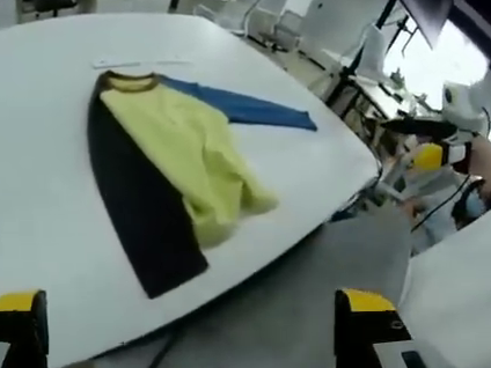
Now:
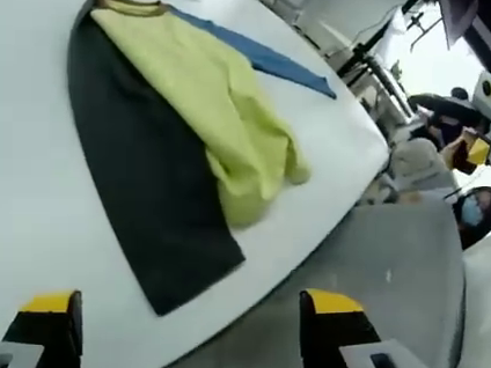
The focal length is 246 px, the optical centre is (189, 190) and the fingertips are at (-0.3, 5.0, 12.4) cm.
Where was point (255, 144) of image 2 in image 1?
[215, 189]
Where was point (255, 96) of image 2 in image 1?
[222, 151]
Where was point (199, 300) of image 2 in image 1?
[175, 292]
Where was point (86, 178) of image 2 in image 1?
[105, 217]
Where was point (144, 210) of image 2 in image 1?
[141, 235]
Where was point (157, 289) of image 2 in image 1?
[149, 283]
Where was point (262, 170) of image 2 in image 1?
[219, 208]
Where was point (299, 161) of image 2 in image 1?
[258, 196]
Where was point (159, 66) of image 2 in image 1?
[147, 137]
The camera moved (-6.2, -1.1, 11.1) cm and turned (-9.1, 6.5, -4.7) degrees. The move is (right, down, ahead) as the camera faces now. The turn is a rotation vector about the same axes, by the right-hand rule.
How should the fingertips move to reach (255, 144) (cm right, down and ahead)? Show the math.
Same point in image 1: (215, 189)
Lens distortion: small
Corrected for the turn = (215, 189) rotated by (9.1, -6.5, 4.7) degrees = (189, 151)
Disparity in x = 189 - 255 = -66 px
Pixels from centre = 189 - 189 = 0 px
Depth = (focal length * move right - pixels from centre * move ahead) / disparity = (246 * (-6.2) - 0 * 11.1) / (-66) = (-1525.2 - 0) / (-66) = -1525.2 / (-66) = 23.1 cm
Right of the camera: about 6.5 cm
Down from the camera: about -4.5 cm
Offset = (right, down, depth) - fingertips = (6.5, -4.5, 23.1) - (-0.3, 5.0, 12.4) = (6.8, -9.5, 10.7) cm
Is that point where the fingertips would close? no
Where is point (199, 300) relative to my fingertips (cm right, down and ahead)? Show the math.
Same point in image 1: (175, 292)
Lens distortion: small
Corrected for the turn = (175, 292) rotated by (9.1, -6.5, 4.7) degrees = (142, 247)
Disparity in x = 142 - 199 = -57 px
Pixels from centre = 142 - 189 = -47 px
Depth = (focal length * move right - pixels from centre * move ahead) / disparity = (246 * (-6.2) - (-47) * 11.1) / (-57) = (-1525.2 - (-521.7)) / (-57) = -1003.5 / (-57) = 17.6 cm
Right of the camera: about 0.8 cm
Down from the camera: about 8.5 cm
Offset = (right, down, depth) - fingertips = (0.8, 8.5, 17.6) - (-0.3, 5.0, 12.4) = (1.1, 3.5, 5.2) cm
Is that point where the fingertips would close? no
